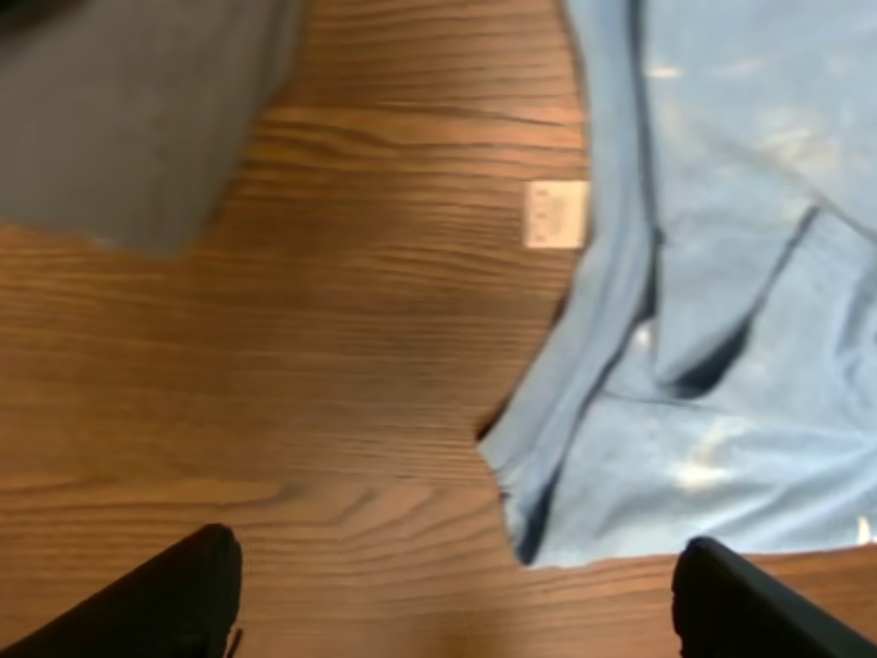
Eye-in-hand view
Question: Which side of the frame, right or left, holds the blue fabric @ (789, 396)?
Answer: right

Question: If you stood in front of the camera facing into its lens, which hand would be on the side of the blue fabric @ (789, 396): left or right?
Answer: left

